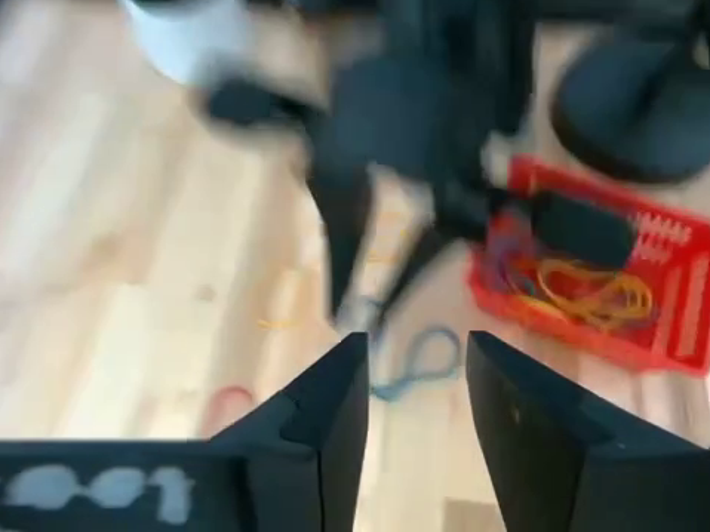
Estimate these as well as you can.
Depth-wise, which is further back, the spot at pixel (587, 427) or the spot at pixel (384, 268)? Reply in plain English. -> The spot at pixel (384, 268) is farther.
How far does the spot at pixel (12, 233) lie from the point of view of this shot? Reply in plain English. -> Maybe 40.2 cm.
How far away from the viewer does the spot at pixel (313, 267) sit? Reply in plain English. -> Estimated at 37.6 cm.
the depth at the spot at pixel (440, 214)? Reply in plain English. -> Around 19.7 cm.
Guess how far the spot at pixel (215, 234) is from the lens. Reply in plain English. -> About 39.3 cm.
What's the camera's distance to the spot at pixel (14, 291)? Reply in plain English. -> The spot at pixel (14, 291) sits about 37.9 cm away.
